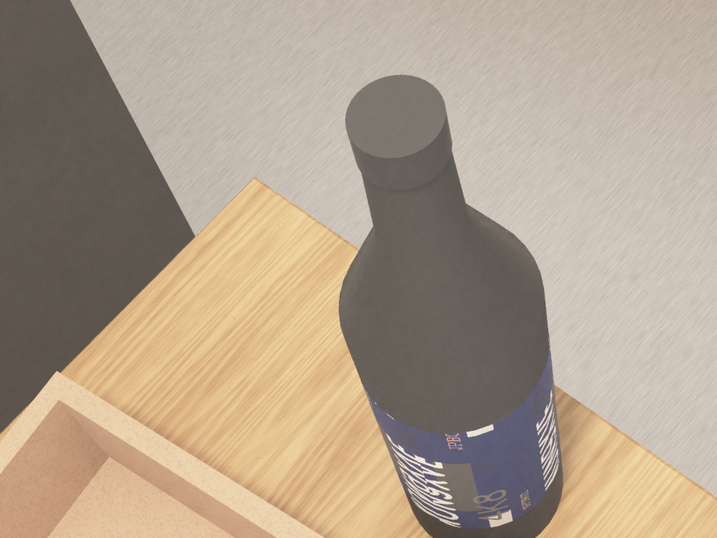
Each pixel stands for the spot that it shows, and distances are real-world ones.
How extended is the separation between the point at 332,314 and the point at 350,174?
120.5 cm

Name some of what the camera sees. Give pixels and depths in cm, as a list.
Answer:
- bottle [448, 329]: 45.8 cm

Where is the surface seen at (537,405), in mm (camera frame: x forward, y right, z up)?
(524, 70, -53)

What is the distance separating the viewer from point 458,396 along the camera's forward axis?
0.48 meters

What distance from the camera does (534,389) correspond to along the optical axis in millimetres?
510

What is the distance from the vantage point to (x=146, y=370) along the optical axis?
71.5cm

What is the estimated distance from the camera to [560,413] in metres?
0.66

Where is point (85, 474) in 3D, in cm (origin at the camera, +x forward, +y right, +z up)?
(67.8, -13.8, -10.3)

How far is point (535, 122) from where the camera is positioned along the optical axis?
1.90 metres

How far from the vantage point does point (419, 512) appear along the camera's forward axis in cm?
62.0

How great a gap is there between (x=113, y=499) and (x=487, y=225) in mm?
302

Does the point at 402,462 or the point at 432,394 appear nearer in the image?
the point at 432,394

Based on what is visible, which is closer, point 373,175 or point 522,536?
point 373,175

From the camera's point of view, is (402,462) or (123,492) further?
(123,492)

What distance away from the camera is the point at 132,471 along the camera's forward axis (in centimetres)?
68.3

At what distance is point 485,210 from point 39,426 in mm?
1266

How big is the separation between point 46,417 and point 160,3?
1589 millimetres

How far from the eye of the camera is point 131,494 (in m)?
0.68
